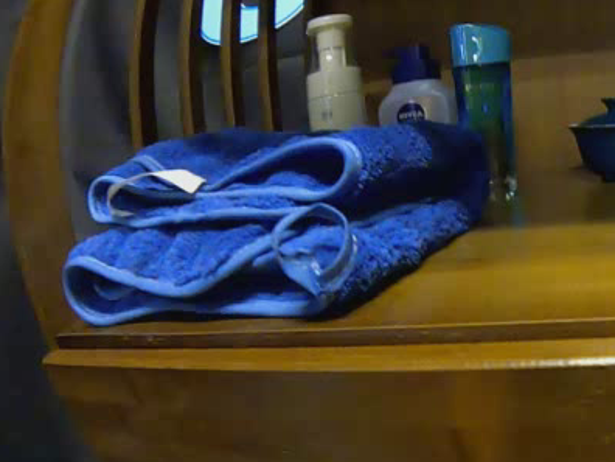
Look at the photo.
- distance from camera to the point at column 511, row 212: 10.4 inches
- estimated depth of the point at column 465, row 447: 4.6 inches
- the point at column 465, row 447 to the point at column 350, row 399 dist: 1.3 inches
- depth to the point at column 590, row 442: 3.9 inches
- more distant of the point at column 316, row 119 / the point at column 159, row 416: The point at column 316, row 119
- depth to the point at column 350, row 399: 5.1 inches
- the point at column 339, row 58 z distance from camera: 14.6 inches
